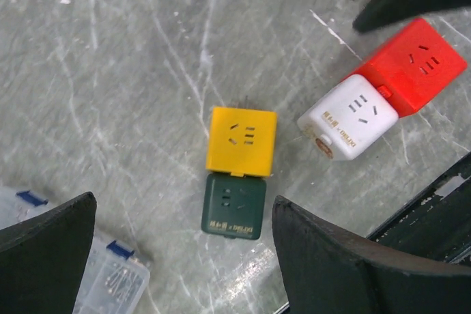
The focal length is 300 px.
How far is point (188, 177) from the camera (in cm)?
33.9
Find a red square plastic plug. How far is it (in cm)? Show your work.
Location: (414, 65)
Opposite edges: (385, 42), (435, 95)
Size in the image = √((435 − 385)² + (95 − 42)²) = 73 px
Physical size ≈ 5.9 cm
Distance = focal length × physical size / size in the image = 300 × 5.9 / 73 = 24.2 cm
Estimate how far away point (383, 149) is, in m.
0.308
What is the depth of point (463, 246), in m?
0.299
